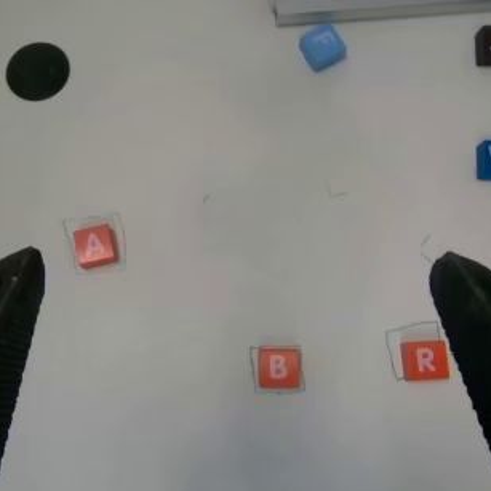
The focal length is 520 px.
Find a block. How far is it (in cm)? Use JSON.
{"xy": [322, 45], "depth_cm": 44.1}
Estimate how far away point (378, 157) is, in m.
0.438
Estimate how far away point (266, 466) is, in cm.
39.7
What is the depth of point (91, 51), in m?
0.468
